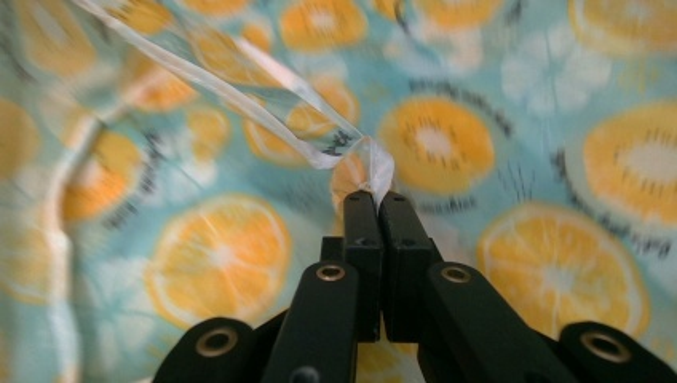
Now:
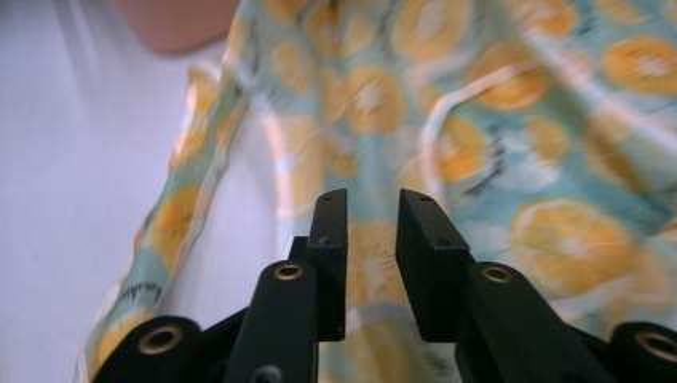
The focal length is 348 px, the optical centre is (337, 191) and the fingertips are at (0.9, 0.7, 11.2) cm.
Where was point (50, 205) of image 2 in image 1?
out of view
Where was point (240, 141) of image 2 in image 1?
out of view
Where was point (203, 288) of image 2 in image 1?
out of view
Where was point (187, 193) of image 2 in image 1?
out of view
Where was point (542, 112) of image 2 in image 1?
[204, 102]
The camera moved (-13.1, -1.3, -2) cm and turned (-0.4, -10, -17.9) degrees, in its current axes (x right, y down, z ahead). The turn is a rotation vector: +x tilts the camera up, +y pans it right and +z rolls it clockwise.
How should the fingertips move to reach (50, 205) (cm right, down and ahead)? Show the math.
Match in image 1: out of view, so can't triangulate
Depth by eye ≈ 19.0 cm
Right of the camera ≈ -15.9 cm
Down from the camera ≈ 0.8 cm
Offset = (right, down, depth) − fingertips = (-15.9, 0.8, 19.0) − (0.9, 0.7, 11.2) = (-16.8, 0.1, 7.8) cm
If I closed now, would that point be between the fingertips? no
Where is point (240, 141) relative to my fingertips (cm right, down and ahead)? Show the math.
Match in image 1: out of view, so can't triangulate
Depth by eye ≈ 19.8 cm
Right of the camera = (x − centre x) × depth / focal length = (240 − 337) × 19.8 / 348 = -5.5 cm
Down from the camera = (y − centre y) × depth / focal length = (141 − 191) × 19.8 / 348 = -2.8 cm
Offset = (right, down, depth) − fingertips = (-5.5, -2.8, 19.8) − (0.9, 0.7, 11.2) = (-6.4, -3.5, 8.6) cm
If I closed now, would that point be between the fingertips? no
